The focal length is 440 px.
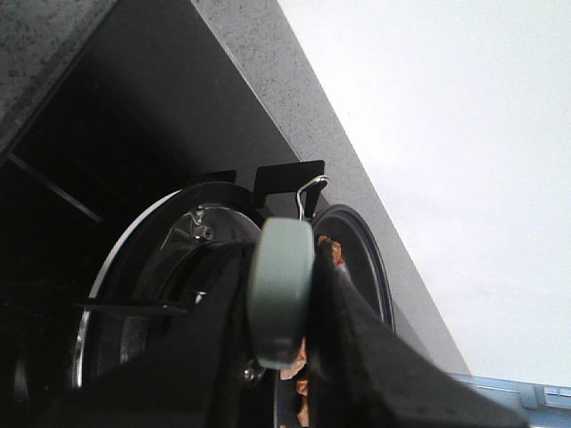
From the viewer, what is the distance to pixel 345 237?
269mm

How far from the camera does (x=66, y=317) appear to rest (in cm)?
18.8

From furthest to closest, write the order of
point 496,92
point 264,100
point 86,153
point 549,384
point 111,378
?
point 549,384, point 496,92, point 264,100, point 86,153, point 111,378

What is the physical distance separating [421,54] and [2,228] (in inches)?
13.31

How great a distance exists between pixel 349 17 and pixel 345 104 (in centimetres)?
10.4

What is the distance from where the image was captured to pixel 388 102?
1.436 feet

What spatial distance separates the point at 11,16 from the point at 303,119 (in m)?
0.262

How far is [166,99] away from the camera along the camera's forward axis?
250 mm

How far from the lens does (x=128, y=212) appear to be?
0.725 ft

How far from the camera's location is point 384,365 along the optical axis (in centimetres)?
7.1

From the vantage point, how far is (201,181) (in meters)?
0.271

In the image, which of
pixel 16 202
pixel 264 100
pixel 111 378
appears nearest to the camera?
pixel 111 378

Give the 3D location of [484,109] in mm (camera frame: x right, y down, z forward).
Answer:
(185, -80, 413)

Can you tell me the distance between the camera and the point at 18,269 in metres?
0.173

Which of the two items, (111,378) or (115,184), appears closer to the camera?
(111,378)

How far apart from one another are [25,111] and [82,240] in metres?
0.059

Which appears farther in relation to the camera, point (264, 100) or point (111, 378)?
point (264, 100)

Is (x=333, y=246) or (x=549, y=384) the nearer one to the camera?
(x=333, y=246)

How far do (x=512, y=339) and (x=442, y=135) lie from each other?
2.006 feet

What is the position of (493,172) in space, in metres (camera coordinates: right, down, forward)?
(0.227, -0.024, 0.482)

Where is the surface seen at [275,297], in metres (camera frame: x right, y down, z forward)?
(-0.003, 0.025, 0.105)

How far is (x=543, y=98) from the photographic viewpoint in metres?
0.386

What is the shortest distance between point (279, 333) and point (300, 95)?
0.324 metres
